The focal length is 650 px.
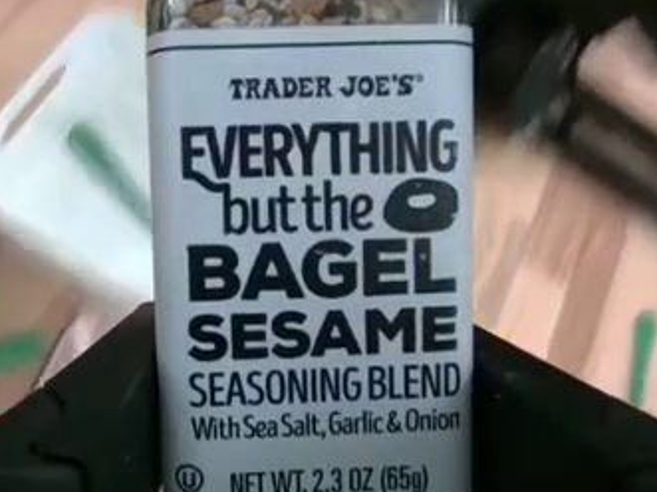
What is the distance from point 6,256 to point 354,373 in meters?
0.331

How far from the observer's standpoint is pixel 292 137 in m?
0.078

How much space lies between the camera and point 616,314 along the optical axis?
1.713ft

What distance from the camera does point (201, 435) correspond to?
0.079 metres

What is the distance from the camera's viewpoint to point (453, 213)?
0.269 feet

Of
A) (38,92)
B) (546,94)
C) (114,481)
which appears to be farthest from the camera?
(546,94)

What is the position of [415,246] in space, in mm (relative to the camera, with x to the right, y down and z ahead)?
(10, 0, 81)

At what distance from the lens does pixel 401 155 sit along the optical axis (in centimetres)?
8.0

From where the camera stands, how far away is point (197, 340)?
0.078 m

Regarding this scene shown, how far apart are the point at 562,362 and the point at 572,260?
0.082 metres

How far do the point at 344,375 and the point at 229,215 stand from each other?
2.5 cm

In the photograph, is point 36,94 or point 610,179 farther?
point 610,179

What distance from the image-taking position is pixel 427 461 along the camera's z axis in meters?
0.084

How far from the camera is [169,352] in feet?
0.257

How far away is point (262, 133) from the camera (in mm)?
78

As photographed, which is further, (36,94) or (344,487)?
(36,94)

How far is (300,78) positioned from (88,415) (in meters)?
0.046

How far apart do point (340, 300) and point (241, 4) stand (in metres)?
0.038

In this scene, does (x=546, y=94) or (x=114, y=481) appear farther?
(x=546, y=94)

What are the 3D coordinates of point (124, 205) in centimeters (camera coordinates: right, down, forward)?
(-12.6, -2.5, 38.4)

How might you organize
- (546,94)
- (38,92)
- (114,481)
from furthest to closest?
(546,94), (38,92), (114,481)

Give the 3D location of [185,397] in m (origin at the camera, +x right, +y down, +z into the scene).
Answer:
(-0.018, 0.019, 0.079)
